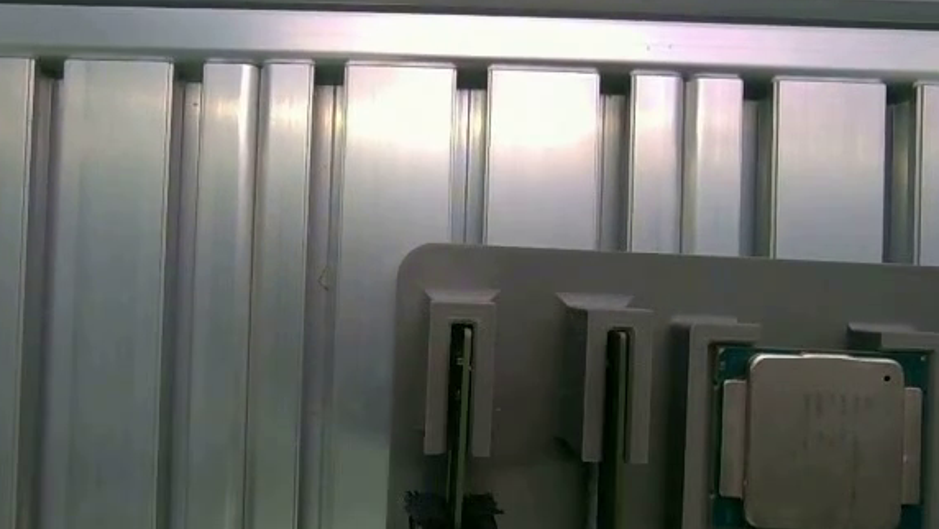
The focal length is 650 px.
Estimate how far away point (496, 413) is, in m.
0.169
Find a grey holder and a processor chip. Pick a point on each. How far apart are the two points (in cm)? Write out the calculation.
Grey holder: at (537, 276), depth ≈ 17.1 cm
Processor chip: at (824, 439), depth ≈ 15.4 cm
Gap in the image plane ≈ 7.7 cm
Depth gap = 17.1 - 15.4 = 1.7 cm
Straight-line distance = sqrt(gap in the image plane^2 + depth gap^2) = sqrt(7.7^2 + 1.7^2) = 7.9 cm
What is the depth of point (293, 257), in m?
0.179
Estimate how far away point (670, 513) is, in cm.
16.7
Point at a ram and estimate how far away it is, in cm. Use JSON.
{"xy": [458, 398], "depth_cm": 14.8}
